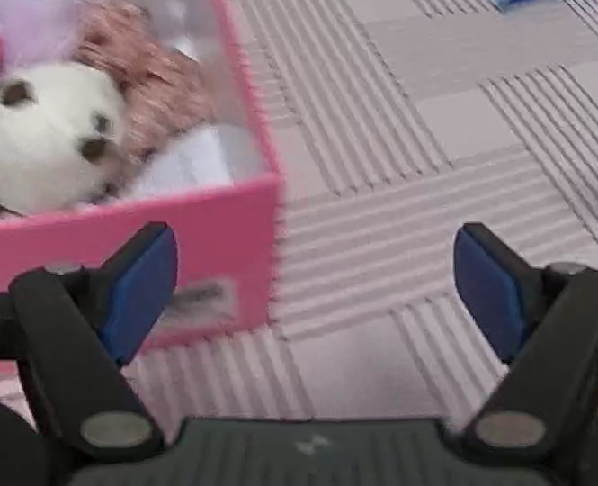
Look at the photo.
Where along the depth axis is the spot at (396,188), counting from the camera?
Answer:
0.375 meters
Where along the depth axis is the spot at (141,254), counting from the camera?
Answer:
0.128 meters
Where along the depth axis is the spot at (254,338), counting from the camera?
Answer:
0.318 meters
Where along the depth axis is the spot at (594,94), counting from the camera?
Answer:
0.430 meters
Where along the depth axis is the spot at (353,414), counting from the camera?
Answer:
0.296 meters
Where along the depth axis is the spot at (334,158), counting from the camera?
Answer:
0.387 meters
